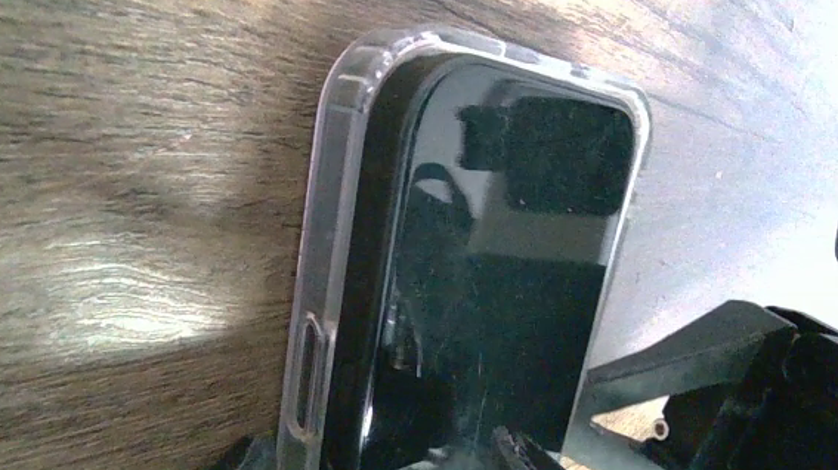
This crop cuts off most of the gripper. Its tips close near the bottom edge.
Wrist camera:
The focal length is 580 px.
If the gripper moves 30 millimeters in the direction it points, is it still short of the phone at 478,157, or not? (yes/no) no
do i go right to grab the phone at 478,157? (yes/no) yes
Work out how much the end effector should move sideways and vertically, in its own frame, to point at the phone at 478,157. right 14 millimeters, up 49 millimeters
